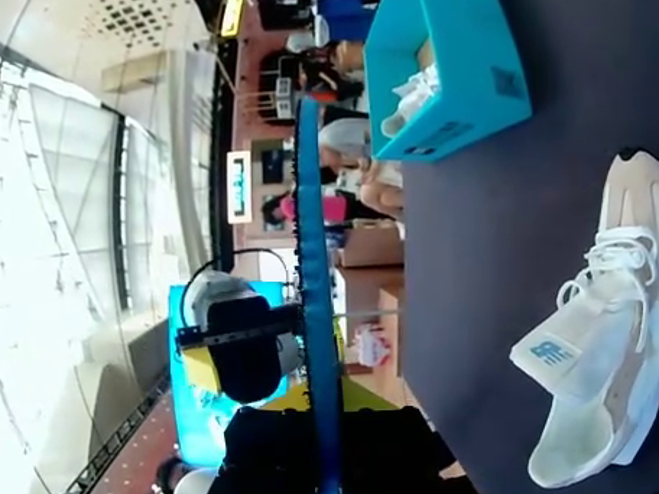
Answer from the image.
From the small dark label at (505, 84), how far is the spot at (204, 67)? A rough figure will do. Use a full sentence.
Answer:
In the real scene, the small dark label at (505, 84) and the spot at (204, 67) are separated by 24 ft, point to point.
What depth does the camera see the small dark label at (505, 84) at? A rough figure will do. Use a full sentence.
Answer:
In this image, the depth of the small dark label at (505, 84) is roughly 1 ft.
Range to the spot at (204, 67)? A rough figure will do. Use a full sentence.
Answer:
In this image, the depth of the spot at (204, 67) is roughly 19 ft.
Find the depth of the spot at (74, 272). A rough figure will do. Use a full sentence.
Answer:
The image puts the spot at (74, 272) at a depth of 13 ft.
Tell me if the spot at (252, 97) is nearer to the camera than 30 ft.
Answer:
yes
